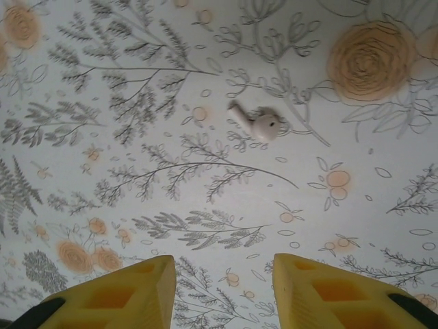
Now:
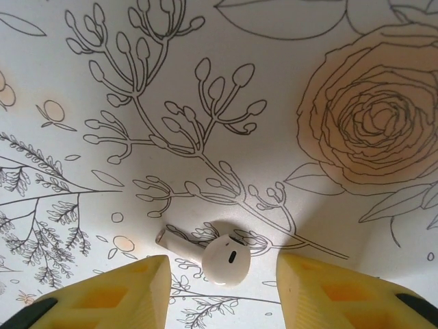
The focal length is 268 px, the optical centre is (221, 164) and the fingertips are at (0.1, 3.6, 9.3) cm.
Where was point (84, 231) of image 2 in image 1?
[176, 99]
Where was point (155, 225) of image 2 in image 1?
[227, 103]
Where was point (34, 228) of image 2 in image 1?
[141, 91]
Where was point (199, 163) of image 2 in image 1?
[272, 67]
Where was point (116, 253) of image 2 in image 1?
[190, 120]
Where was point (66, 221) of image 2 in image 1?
[169, 89]
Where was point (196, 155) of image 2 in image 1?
[273, 62]
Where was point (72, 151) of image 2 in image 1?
[202, 43]
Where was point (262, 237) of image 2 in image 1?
[288, 123]
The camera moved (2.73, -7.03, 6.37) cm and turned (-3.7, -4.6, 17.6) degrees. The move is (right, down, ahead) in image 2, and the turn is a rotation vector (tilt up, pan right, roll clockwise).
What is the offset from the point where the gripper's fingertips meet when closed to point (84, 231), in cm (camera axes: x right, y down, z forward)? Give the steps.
Match in image 1: (176, 99)
Lens distortion: small
With the camera's turn undone = (176, 99) rotated by (3.7, 4.6, -17.6) degrees = (177, 95)
Parallax in y = 95 - 231 = -136 px
Pixels from centre = 95 - 164 = -69 px
Depth = (focal length * move down - pixels from centre * move ahead) / parallax = (268 * (-7.03) - (-69) * 6.37) / (-136) = (-1884.04 - (-439.53)) / (-136) = -1444.51 / (-136) = 10.6 cm
Right of the camera = (x - centre x) * depth / focal length = (84 - 221) * 10.6 / 268 = -5.4 cm
Down from the camera = (y - centre y) * depth / focal length = (231 - 164) * 10.6 / 268 = 2.6 cm
Offset = (right, down, depth) - fingertips = (-5.4, 2.6, 10.6) - (0.1, 3.6, 9.3) = (-5.5, -1.0, 1.3) cm
Between the fingers? no
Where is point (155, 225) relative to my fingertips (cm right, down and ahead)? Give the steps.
Match in image 1: (227, 103)
Lens distortion: small
With the camera's turn undone = (227, 103) rotated by (3.7, 4.6, -17.6) degrees = (227, 82)
Parallax in y = 82 - 225 = -143 px
Pixels from centre = 82 - 164 = -82 px
Depth = (focal length * move down - pixels from centre * move ahead) / parallax = (268 * (-7.03) - (-82) * 6.37) / (-143) = (-1884.04 - (-522.34)) / (-143) = -1361.7 / (-143) = 9.5 cm
Right of the camera = (x - centre x) * depth / focal length = (155 - 221) * 9.5 / 268 = -2.3 cm
Down from the camera = (y - centre y) * depth / focal length = (225 - 164) * 9.5 / 268 = 2.2 cm
Offset = (right, down, depth) - fingertips = (-2.3, 2.2, 9.5) - (0.1, 3.6, 9.3) = (-2.4, -1.4, 0.2) cm
Between the fingers? maybe
